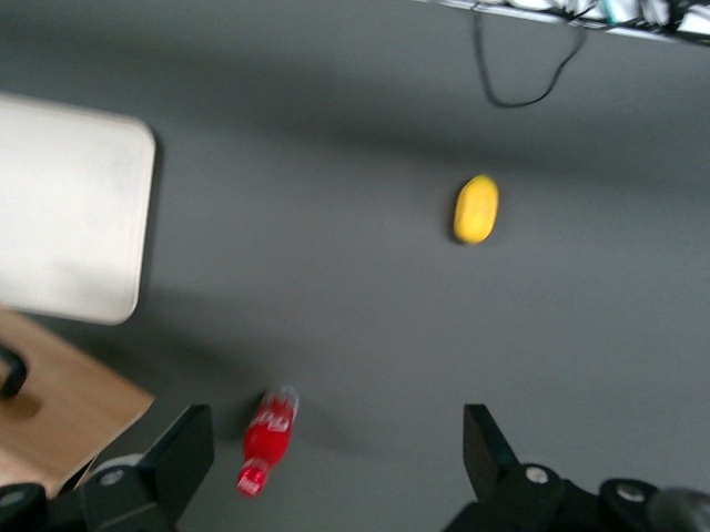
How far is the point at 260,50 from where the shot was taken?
0.551m

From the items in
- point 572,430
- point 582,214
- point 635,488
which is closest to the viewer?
point 635,488

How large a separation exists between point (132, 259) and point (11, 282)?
166mm

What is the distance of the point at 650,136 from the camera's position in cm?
58.7

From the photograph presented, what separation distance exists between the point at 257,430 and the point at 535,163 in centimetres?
49.8

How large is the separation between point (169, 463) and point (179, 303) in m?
0.516

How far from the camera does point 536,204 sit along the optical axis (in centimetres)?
59.2

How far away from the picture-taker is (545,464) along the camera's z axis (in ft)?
2.105

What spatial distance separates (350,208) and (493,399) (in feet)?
1.139

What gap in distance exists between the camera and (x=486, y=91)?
0.570m

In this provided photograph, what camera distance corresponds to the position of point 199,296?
1.928 ft

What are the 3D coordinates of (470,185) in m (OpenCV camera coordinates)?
(0.141, -0.103, 0.546)

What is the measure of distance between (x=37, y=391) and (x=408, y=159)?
18.64 inches

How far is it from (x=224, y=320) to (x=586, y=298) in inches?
20.28

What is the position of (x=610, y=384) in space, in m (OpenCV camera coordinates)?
(0.372, 0.176, 0.630)

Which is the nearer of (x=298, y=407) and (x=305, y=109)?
(x=305, y=109)

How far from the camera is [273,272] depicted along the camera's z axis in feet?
1.929

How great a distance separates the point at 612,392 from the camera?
0.632 metres

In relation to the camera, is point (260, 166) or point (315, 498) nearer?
point (260, 166)

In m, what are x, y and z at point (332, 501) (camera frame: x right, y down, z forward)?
(-0.042, 0.352, 0.634)

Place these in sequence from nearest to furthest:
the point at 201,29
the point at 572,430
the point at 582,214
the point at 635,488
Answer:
the point at 635,488, the point at 201,29, the point at 582,214, the point at 572,430

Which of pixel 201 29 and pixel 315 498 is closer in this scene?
pixel 201 29

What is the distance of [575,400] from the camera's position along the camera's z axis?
63.1cm
